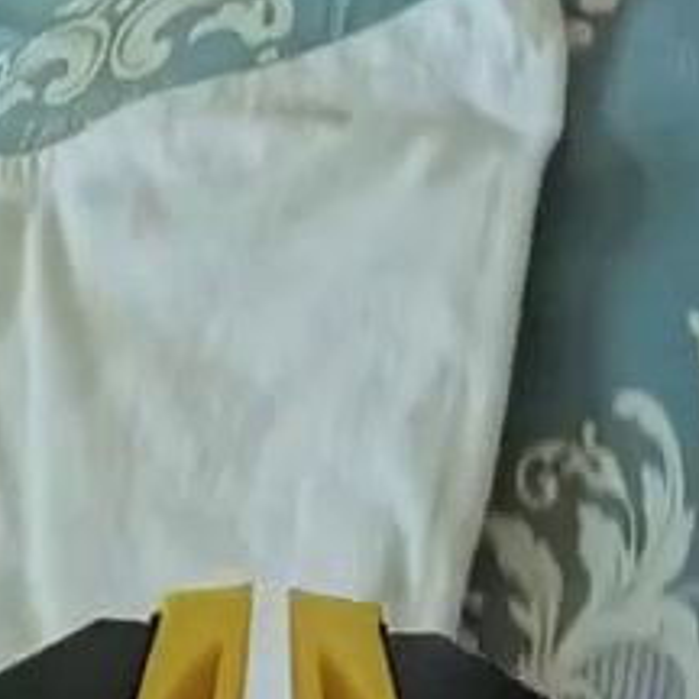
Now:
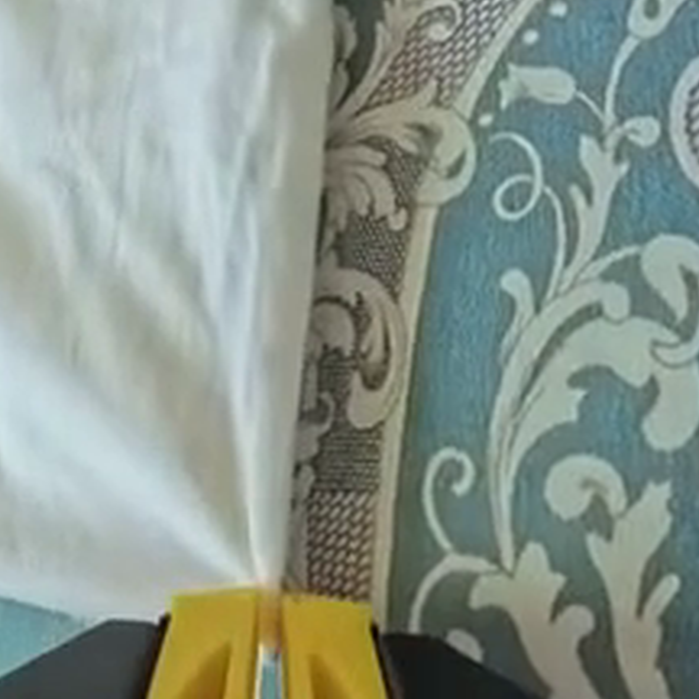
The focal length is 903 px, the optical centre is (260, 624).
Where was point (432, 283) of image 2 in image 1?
out of view
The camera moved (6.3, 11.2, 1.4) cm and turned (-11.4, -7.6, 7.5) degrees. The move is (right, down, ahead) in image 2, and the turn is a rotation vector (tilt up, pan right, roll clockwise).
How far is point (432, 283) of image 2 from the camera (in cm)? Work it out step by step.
In image 1: out of view, so can't triangulate
Depth by eye ≈ 19.2 cm
